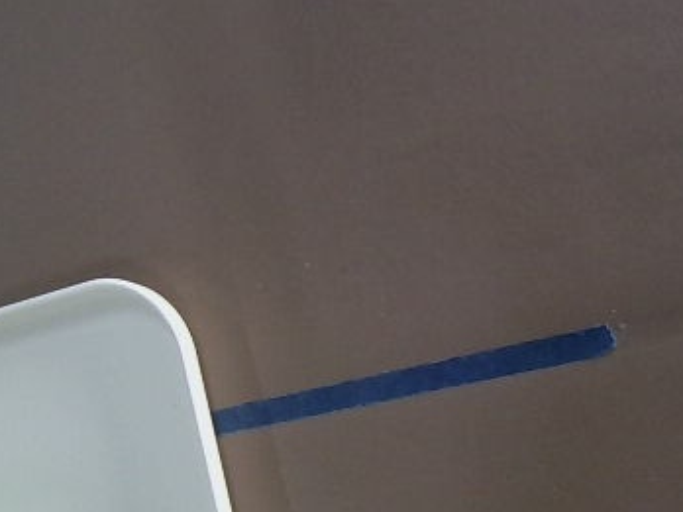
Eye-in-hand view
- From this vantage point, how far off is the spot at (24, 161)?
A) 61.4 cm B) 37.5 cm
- B) 37.5 cm
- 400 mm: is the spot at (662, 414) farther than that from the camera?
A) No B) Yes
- A) No
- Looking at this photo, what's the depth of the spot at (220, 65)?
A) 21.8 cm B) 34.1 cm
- B) 34.1 cm
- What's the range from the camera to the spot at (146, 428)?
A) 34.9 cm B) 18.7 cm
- A) 34.9 cm
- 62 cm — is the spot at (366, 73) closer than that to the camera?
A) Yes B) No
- A) Yes
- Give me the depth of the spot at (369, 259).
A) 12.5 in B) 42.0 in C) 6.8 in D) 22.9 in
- A) 12.5 in
